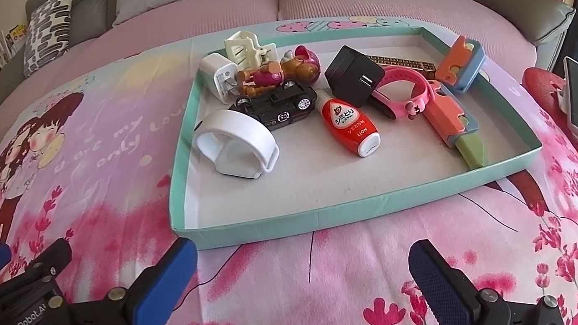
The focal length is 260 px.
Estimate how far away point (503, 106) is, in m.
0.188
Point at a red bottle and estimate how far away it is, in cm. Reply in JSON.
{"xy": [348, 124], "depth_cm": 18.7}
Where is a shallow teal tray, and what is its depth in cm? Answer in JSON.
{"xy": [338, 213], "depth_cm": 14.2}
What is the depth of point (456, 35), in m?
0.371
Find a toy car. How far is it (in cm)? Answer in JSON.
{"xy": [278, 107], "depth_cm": 20.1}
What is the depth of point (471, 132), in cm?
17.7
